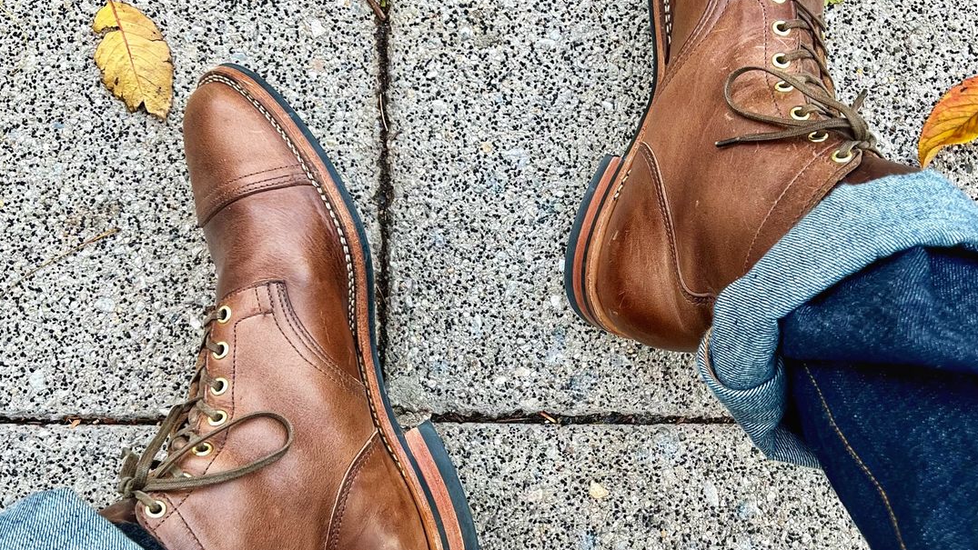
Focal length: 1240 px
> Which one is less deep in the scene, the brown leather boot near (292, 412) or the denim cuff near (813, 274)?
The denim cuff.
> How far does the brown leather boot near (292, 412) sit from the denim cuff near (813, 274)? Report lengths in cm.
29.0 cm.
